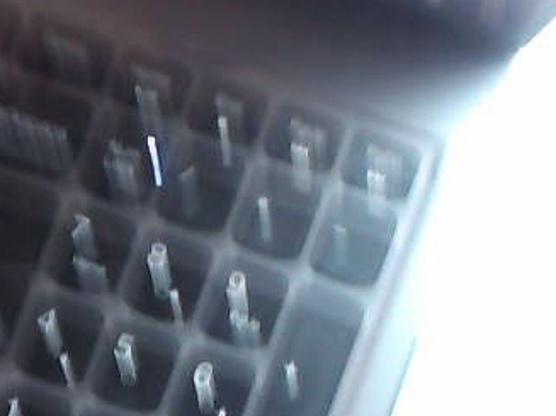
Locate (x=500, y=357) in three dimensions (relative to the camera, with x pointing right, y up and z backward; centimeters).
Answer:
(4.8, -3.2, -16.6)

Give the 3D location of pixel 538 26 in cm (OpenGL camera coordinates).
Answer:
(4.6, 3.2, -14.3)

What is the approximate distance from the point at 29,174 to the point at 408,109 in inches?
2.90

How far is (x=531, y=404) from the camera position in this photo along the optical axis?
16.6cm

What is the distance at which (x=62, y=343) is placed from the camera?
0.480ft

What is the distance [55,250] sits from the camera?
0.485 feet

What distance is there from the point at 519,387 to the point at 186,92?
94 mm

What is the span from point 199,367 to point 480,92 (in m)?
0.075

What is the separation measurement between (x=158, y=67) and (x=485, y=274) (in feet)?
0.266

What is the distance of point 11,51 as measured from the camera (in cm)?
15.1

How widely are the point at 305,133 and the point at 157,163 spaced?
0.029 m

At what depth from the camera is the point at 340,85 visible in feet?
0.494

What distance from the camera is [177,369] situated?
5.75 inches

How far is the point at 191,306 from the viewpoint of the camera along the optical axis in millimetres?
147

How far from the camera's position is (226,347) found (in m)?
0.147

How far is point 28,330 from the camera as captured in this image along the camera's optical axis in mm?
146

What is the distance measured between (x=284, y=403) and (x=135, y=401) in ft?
0.095

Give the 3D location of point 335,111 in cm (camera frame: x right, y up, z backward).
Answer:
(1.1, 1.8, -15.0)
